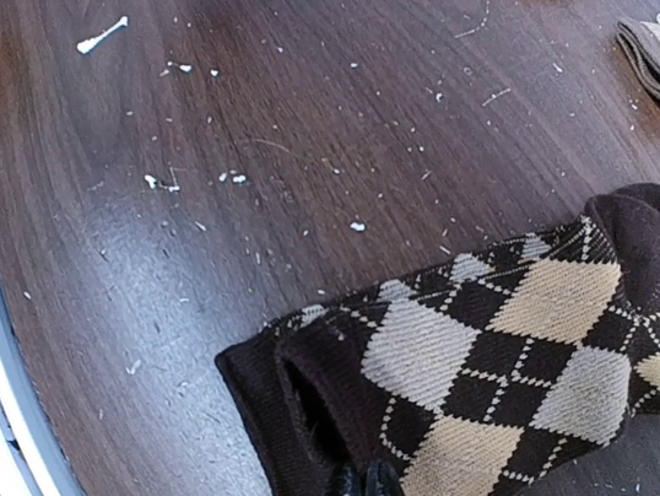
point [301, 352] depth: 11.8 cm
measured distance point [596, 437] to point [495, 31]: 18.7 cm
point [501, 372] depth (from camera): 12.5 cm
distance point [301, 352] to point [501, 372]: 6.6 cm
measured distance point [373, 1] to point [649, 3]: 19.8 cm
